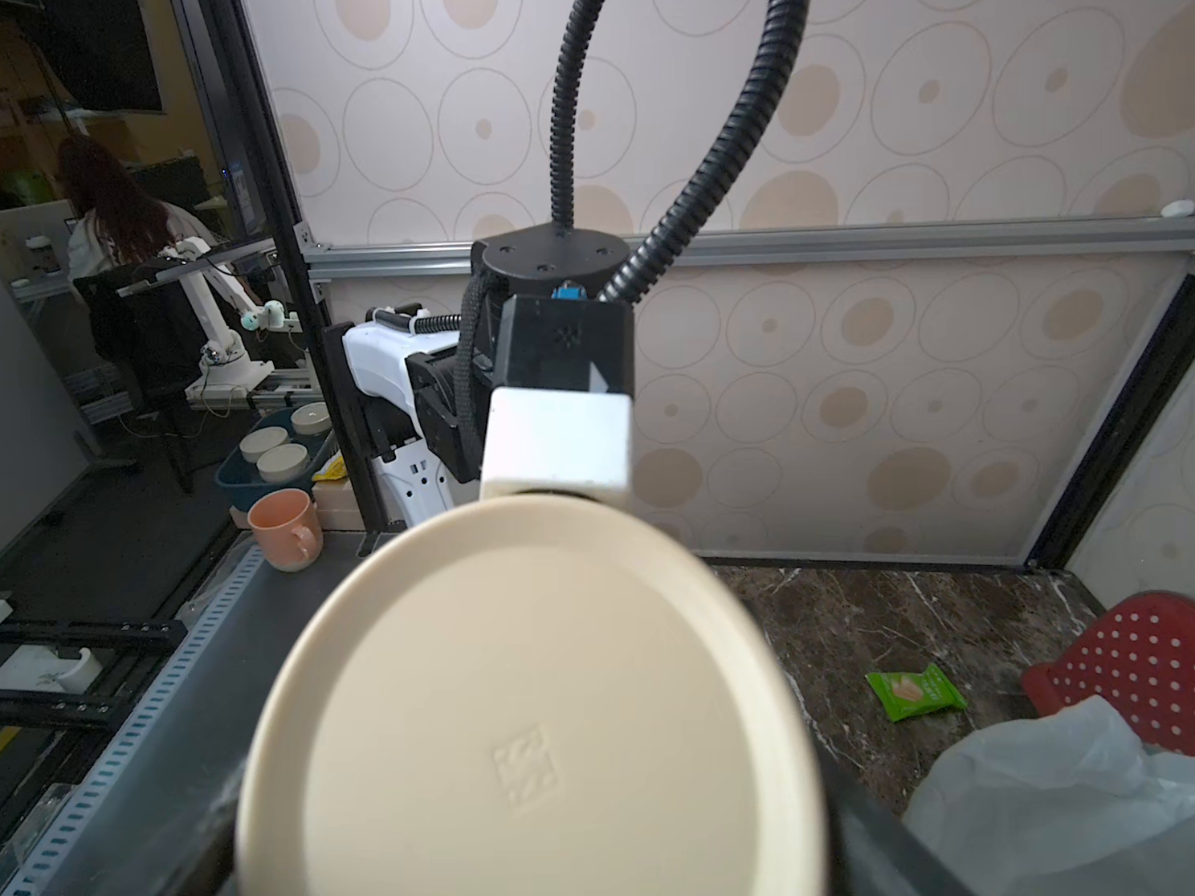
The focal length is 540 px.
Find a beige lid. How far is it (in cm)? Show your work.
Pixel: (535, 760)
Edge pixels: (261, 717), (800, 717)
Apparent span = 800 - 261 = 539 px
True span ~ 7.4 cm
Depth = focal length * true span / apparent span = 540 * 7.4 / 539 = 7.4 cm
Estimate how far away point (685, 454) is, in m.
0.79
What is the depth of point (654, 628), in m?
0.08
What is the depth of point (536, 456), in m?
0.10
